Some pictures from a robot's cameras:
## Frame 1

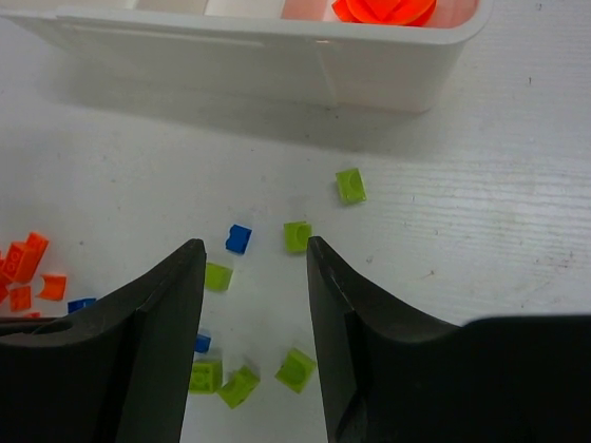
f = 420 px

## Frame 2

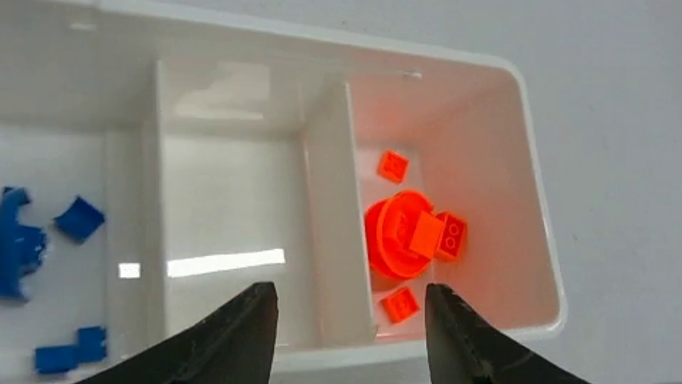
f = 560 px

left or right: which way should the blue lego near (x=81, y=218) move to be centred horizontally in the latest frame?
right
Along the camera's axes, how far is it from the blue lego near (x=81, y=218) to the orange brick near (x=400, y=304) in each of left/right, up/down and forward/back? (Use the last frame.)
right by 15.3 centimetres, down by 4.9 centimetres, forward by 6.7 centimetres
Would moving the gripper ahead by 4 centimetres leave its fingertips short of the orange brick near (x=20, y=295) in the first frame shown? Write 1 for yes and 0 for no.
1
